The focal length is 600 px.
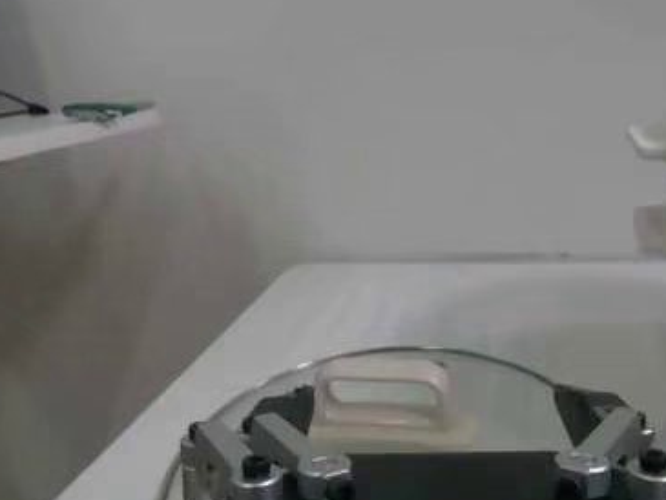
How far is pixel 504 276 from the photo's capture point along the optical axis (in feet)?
2.188

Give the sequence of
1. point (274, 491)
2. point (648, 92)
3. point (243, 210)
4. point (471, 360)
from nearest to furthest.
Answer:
1. point (274, 491)
2. point (471, 360)
3. point (648, 92)
4. point (243, 210)

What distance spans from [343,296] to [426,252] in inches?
5.51

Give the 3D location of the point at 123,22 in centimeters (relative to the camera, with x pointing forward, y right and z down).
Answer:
(78.3, -25.8, -28.1)

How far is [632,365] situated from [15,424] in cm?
100.5

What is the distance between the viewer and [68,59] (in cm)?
82.3

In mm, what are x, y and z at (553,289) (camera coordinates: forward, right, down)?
(617, 235, 42)

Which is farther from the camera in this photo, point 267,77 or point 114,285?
point 114,285

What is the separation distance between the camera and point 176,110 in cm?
79.7

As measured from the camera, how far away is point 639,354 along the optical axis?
0.468 metres

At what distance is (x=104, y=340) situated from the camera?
37.43 inches

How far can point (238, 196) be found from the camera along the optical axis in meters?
0.807

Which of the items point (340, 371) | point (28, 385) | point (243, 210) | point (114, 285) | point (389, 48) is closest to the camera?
point (340, 371)

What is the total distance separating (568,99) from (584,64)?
0.039 m

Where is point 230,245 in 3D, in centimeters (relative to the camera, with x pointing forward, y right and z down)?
(83.3, -13.5, -0.6)

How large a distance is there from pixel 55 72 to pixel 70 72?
0.073 ft

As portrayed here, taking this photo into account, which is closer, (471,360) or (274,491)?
(274,491)

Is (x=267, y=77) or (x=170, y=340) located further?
(x=170, y=340)

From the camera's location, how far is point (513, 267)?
2.254 feet

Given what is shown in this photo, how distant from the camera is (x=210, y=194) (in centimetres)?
81.8

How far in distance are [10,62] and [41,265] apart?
0.939 ft

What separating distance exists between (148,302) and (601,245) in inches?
24.63

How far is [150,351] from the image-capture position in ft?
3.053
